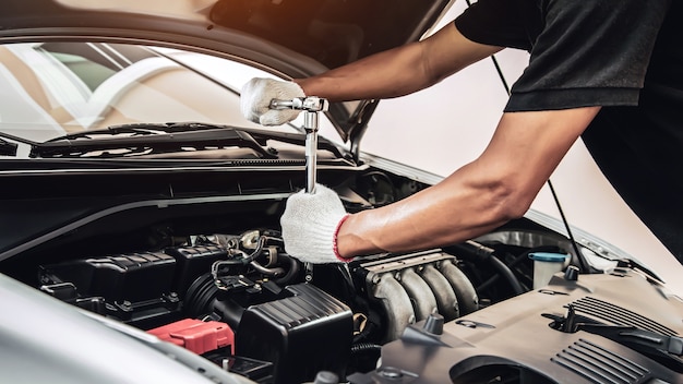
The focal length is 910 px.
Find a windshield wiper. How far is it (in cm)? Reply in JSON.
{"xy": [147, 141], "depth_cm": 148.7}
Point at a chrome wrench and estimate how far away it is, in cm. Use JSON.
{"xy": [310, 130], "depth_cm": 130.5}
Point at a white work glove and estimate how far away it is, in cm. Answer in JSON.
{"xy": [313, 226], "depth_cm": 124.4}
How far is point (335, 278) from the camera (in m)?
1.462
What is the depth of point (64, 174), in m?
1.314
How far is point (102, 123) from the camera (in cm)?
149.5
